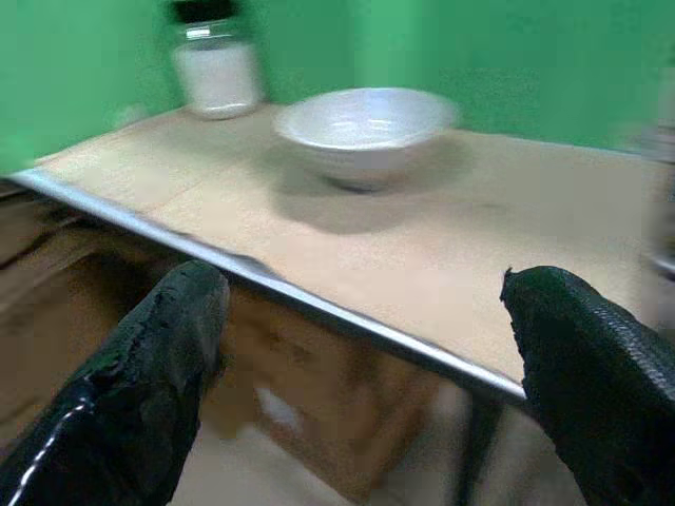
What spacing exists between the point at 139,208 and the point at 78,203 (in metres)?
0.094

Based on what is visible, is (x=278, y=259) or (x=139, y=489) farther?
(x=278, y=259)

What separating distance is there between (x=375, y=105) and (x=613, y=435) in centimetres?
45.5

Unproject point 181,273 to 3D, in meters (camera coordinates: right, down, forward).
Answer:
(-0.033, 0.005, 0.089)

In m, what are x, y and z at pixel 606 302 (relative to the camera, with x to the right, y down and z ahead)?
(0.047, 0.009, 0.074)

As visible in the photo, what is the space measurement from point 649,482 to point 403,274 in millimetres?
241

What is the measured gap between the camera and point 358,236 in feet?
1.127

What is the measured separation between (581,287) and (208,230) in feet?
1.116

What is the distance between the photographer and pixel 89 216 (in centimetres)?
46.7

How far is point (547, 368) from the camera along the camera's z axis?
0.081 m

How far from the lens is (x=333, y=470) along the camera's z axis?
77.6 centimetres

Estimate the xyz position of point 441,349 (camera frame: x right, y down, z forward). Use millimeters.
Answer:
(59, 58, 246)

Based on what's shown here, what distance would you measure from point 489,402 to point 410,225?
0.521 feet

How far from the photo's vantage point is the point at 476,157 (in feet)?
1.462

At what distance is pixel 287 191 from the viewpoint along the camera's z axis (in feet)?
1.384

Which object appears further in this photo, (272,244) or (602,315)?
(272,244)

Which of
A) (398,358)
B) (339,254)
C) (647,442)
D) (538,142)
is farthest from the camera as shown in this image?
(538,142)

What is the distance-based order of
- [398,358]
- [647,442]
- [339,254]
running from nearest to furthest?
[647,442] → [398,358] → [339,254]

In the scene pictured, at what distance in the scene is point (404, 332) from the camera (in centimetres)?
25.8

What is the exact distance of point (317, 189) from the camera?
1.364 ft

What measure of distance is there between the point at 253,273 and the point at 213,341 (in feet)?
0.785

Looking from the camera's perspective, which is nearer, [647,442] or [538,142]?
[647,442]

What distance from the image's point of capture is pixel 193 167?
1.652 ft
